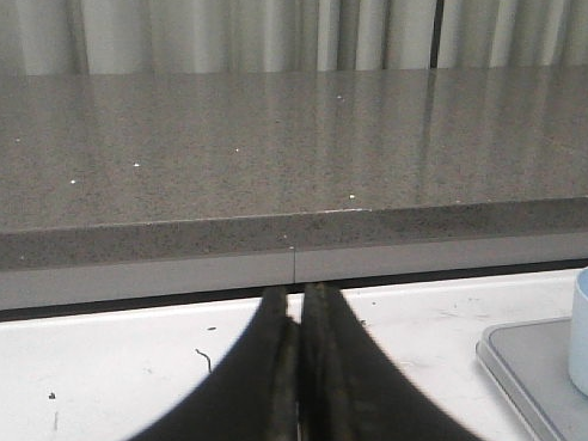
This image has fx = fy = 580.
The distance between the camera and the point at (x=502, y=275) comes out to 661 mm.
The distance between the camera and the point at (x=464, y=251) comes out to 644 mm.
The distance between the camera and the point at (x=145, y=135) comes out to 797 mm.
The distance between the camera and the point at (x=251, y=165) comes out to 700 mm.
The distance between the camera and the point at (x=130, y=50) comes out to 1106 mm.
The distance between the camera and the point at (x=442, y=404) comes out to 483 mm.
